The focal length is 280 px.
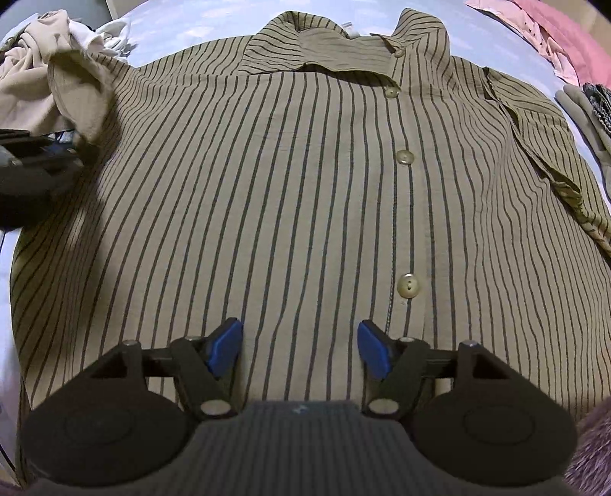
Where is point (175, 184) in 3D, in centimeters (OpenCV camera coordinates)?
(-9.0, -5.1, 17.9)

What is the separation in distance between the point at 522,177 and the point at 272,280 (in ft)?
0.75

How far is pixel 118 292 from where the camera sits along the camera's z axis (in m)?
0.15

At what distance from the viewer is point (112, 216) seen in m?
0.17

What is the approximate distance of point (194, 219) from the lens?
172 millimetres

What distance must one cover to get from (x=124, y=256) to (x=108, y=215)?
3.8cm

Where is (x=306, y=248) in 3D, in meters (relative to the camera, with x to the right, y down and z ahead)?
(0.001, -0.005, 0.164)

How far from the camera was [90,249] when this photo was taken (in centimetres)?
15.7

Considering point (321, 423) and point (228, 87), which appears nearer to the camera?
point (321, 423)

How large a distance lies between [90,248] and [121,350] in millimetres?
128

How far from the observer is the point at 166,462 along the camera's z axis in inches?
1.46

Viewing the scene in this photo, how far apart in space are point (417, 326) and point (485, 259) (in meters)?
0.07

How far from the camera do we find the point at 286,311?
0.482ft

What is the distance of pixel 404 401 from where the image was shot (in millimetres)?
60

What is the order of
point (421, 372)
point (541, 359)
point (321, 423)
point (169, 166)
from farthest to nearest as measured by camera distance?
point (169, 166), point (541, 359), point (421, 372), point (321, 423)

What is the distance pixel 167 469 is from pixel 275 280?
4.86 inches

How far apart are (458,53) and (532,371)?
0.35 metres

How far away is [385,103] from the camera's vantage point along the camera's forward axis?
203 mm

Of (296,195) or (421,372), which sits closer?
(421,372)

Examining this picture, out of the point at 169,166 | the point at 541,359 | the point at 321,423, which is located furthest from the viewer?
the point at 169,166

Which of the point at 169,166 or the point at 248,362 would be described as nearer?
the point at 248,362

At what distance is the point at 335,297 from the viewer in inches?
5.83

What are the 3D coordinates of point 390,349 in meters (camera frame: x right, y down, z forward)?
(0.030, 0.033, 0.094)
